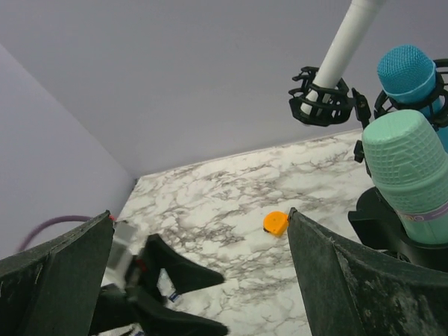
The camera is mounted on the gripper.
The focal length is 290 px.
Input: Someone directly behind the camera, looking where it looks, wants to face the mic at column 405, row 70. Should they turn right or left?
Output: Right
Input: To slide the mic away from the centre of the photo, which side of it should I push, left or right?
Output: Left
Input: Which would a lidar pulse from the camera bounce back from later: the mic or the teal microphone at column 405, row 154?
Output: The mic
